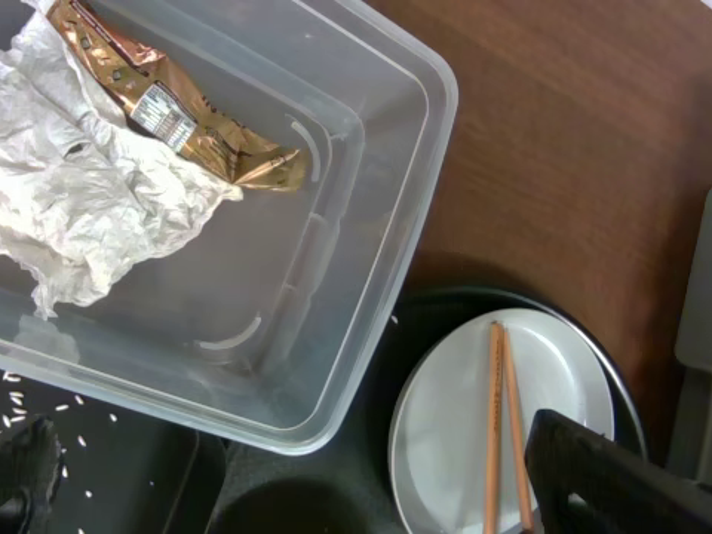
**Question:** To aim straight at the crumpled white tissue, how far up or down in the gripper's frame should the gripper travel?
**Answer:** Up by 0.014 m.

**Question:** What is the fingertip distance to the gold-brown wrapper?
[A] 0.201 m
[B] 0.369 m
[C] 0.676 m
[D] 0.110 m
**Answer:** [A] 0.201 m

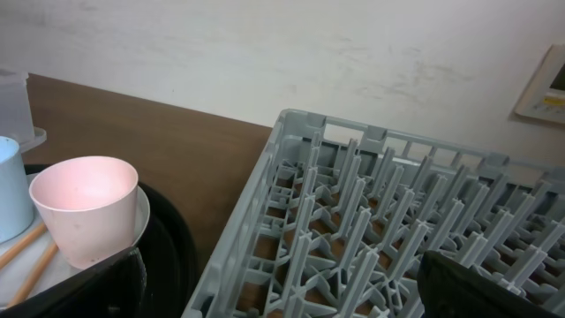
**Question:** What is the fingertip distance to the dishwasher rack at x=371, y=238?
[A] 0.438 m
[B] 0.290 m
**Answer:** [B] 0.290 m

